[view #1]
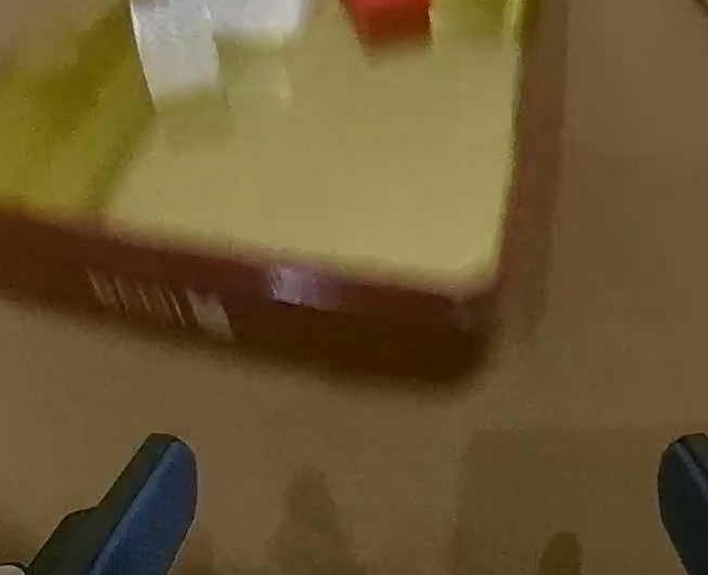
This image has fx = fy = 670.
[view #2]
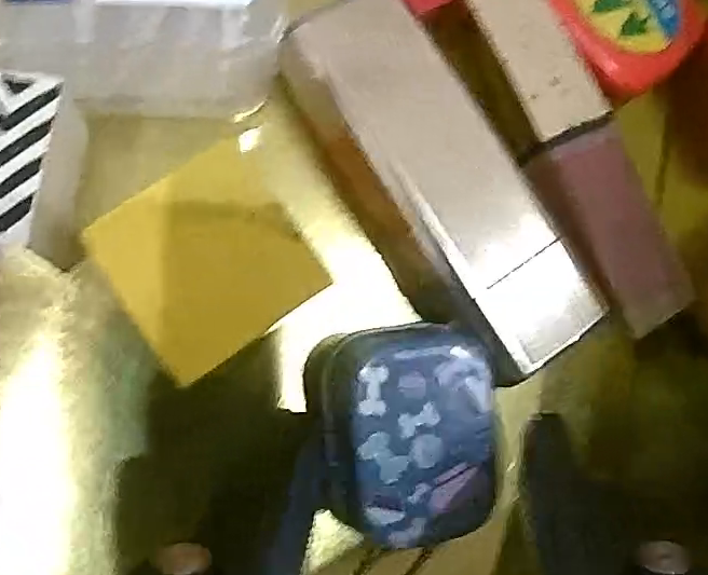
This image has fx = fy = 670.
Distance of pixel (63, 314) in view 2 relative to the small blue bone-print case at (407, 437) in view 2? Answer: ~2.9 inches.
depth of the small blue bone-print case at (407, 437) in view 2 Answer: ~4.4 inches.
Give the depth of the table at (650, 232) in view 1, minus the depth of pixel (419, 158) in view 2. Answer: 3.9 inches.
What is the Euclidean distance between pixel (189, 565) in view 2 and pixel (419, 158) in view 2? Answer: ~3.1 inches.
